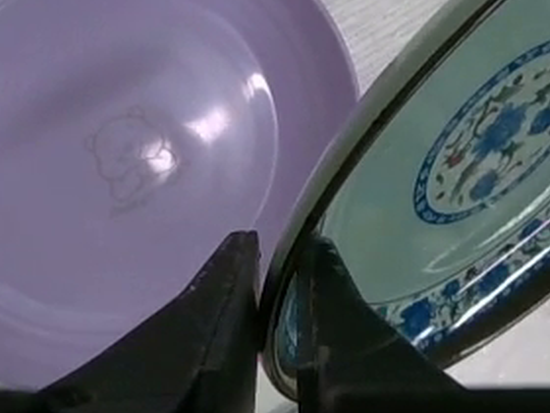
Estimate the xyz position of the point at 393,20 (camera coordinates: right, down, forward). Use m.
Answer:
(0.056, -0.088, 0.357)

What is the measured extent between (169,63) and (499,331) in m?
0.169

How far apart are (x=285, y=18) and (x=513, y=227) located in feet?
0.488

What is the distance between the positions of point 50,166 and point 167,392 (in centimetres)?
24.1

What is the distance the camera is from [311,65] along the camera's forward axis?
0.331 meters

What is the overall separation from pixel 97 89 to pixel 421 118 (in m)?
0.181

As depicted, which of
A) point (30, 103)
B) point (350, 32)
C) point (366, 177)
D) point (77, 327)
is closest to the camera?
point (366, 177)

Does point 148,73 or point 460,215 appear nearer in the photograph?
point 460,215

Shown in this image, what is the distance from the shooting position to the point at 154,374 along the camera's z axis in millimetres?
83

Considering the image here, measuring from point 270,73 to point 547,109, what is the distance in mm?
172

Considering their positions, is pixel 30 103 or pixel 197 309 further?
pixel 30 103

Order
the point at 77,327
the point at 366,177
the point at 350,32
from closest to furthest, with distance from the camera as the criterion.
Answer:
1. the point at 366,177
2. the point at 77,327
3. the point at 350,32

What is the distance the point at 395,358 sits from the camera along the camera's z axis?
0.086m

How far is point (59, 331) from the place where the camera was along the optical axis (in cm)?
32.3

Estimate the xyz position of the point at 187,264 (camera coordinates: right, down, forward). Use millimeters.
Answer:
(-39, 25, 346)

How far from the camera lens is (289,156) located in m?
0.348

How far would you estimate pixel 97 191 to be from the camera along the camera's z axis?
317mm

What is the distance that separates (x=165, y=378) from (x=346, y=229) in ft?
0.301

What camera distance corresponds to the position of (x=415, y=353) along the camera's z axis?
0.292 feet

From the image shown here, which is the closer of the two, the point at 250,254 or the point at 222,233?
the point at 250,254

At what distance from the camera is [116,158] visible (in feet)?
1.036

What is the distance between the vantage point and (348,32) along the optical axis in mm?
348

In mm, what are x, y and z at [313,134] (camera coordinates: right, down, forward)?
(17, -32, 346)
